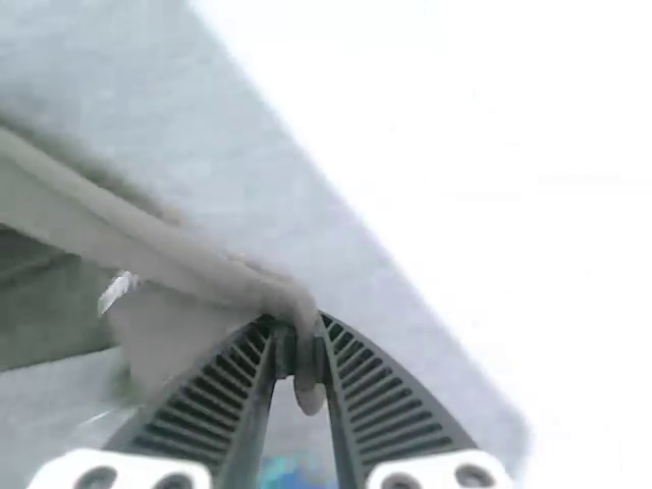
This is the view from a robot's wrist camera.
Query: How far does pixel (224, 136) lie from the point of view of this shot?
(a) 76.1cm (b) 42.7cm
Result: (b) 42.7cm
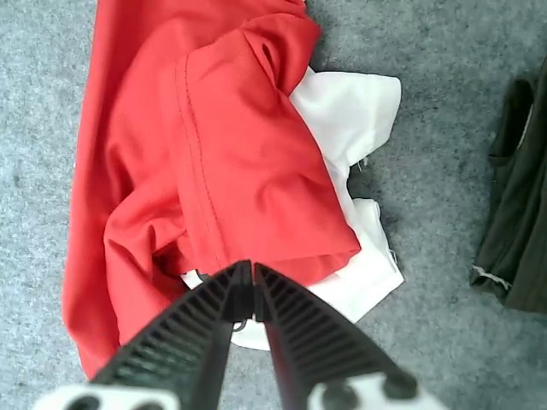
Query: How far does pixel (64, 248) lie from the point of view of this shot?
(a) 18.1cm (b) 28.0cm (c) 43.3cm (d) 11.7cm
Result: (b) 28.0cm
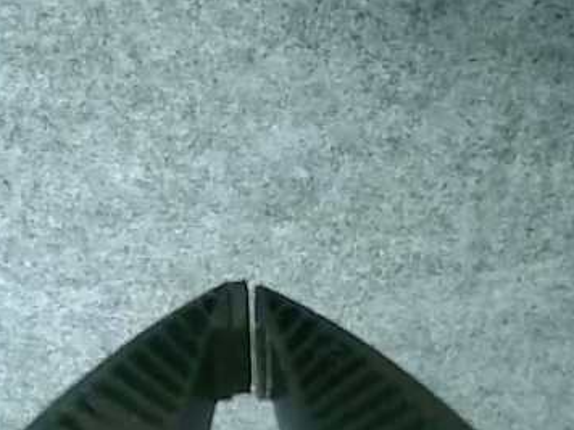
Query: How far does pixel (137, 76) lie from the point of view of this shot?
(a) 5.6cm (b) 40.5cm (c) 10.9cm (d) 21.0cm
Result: (d) 21.0cm
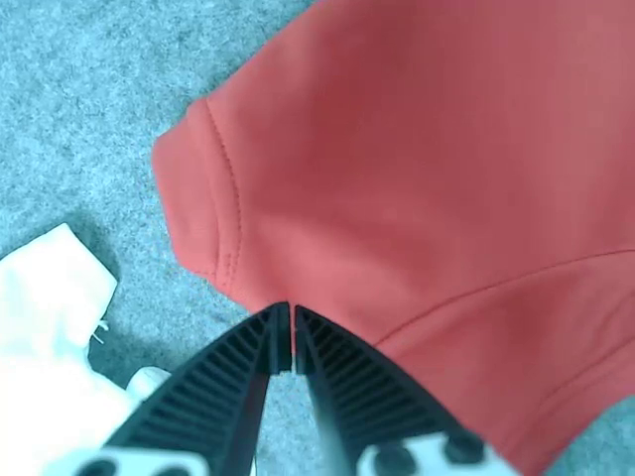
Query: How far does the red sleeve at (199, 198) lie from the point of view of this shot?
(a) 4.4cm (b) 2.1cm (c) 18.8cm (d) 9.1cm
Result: (c) 18.8cm
